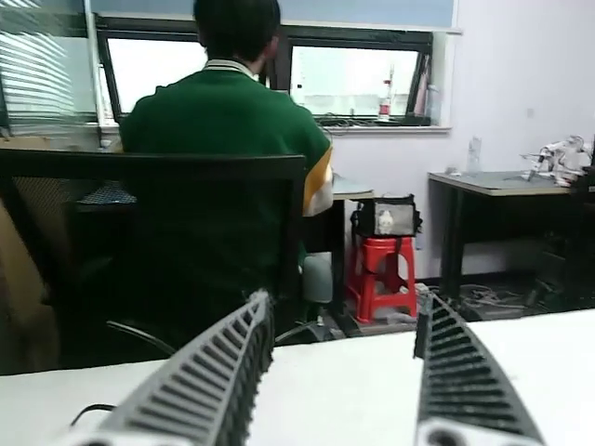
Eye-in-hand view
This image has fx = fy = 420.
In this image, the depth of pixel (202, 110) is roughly 2.2 ft.
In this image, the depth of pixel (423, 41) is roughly 6.4 ft.
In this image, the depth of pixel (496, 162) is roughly 6.7 ft.
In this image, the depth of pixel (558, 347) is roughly 1.6 ft.
